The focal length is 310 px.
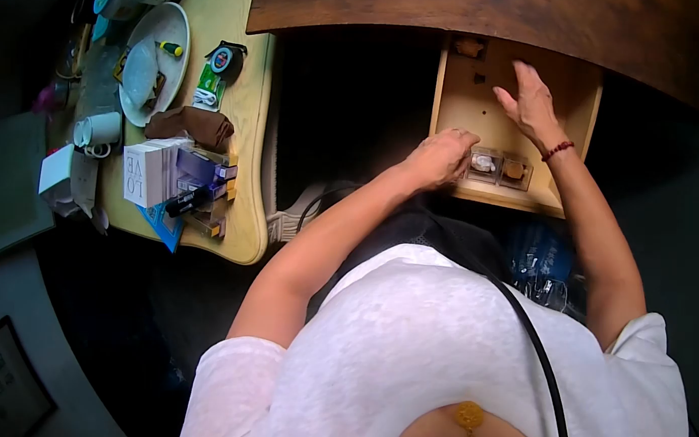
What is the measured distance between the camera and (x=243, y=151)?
59.1 cm

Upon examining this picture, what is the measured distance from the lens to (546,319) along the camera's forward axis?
188mm

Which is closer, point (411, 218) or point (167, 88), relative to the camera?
point (411, 218)

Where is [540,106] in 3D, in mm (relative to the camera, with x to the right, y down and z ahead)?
(239, -149, 326)

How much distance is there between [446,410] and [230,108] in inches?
24.28

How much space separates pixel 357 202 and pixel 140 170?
46.2cm

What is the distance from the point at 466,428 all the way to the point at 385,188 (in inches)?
10.48

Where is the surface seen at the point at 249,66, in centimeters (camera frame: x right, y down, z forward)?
(-20.9, -29.7, 54.1)

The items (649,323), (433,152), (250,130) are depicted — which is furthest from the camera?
(250,130)

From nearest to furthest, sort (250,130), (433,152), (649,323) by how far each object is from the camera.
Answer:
(649,323) → (433,152) → (250,130)

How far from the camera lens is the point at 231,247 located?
655 mm

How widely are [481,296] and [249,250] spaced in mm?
527

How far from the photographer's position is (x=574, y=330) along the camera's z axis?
0.584 feet

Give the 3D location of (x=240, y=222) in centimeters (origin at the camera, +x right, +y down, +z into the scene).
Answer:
(-23.5, 0.8, 63.8)

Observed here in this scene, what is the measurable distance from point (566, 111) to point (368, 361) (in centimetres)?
55.0

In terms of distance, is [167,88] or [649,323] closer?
[649,323]

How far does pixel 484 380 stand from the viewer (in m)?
0.174

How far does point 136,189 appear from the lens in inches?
20.86

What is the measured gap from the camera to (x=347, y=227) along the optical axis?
350 millimetres

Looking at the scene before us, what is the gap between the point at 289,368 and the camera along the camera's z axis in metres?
0.203

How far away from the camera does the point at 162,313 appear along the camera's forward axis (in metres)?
2.169

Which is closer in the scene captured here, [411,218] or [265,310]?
[265,310]

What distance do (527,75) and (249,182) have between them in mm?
528
